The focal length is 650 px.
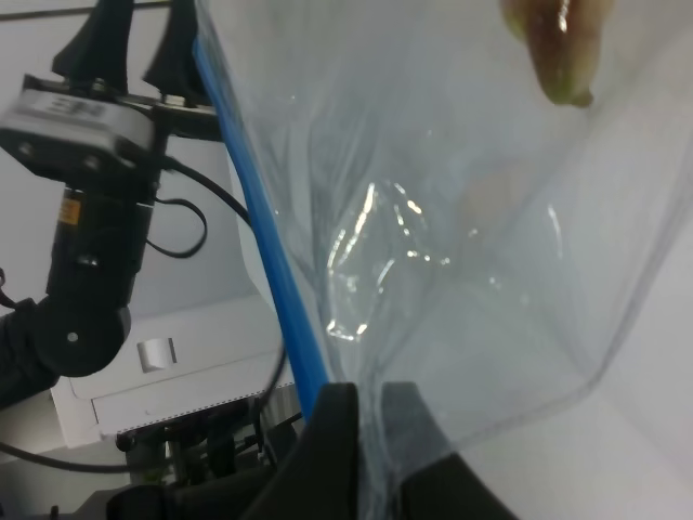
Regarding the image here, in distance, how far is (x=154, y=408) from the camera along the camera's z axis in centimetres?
130.7

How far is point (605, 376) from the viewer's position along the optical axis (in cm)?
23.8
